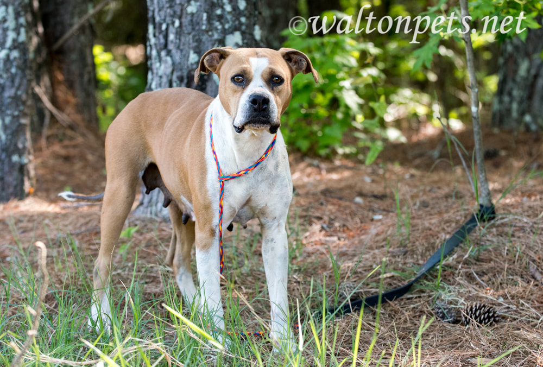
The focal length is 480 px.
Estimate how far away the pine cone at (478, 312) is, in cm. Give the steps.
Edge pixels: (461, 314), (499, 314)
True size ≈ 23.0 cm
Apparent size = 499 − 461 = 38 px
Distance = focal length × true size ÷ apparent size = 480 × 23.0 ÷ 38 = 290.5 cm
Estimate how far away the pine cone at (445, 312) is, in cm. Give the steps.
Edge pixels: (434, 308), (461, 319)
True size ≈ 18.5 cm
Apparent size = √((461 − 434)² + (319 − 308)²) = 29 px
Distance = focal length × true size ÷ apparent size = 480 × 18.5 ÷ 29 = 306.2 cm
